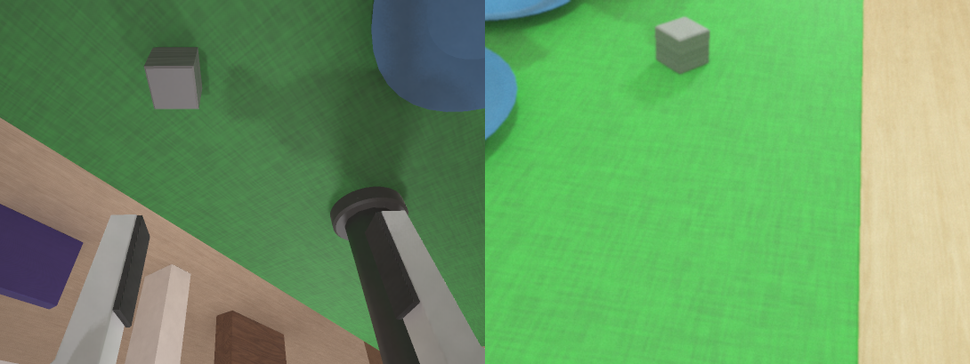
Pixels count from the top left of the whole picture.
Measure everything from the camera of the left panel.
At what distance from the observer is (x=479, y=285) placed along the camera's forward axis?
0.546 m

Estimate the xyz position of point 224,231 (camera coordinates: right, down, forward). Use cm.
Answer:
(-2.4, 6.9, 42.0)

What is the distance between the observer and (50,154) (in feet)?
4.299

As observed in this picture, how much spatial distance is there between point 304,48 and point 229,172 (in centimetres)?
15.0

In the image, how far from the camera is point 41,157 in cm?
132.1

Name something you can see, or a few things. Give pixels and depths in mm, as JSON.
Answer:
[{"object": "cube", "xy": [174, 78], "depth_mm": 221}]

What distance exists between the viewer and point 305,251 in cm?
45.8

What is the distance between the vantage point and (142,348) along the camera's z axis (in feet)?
5.580

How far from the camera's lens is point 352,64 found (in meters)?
0.251

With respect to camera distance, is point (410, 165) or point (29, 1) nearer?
point (29, 1)

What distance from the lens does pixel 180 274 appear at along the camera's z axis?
78.59 inches

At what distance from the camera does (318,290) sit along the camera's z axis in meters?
0.554

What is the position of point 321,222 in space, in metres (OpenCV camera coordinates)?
(0.106, 0.055, 0.407)

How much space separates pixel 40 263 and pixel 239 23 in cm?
176.3

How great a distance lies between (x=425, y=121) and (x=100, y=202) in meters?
1.540

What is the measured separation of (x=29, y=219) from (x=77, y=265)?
1.676 ft
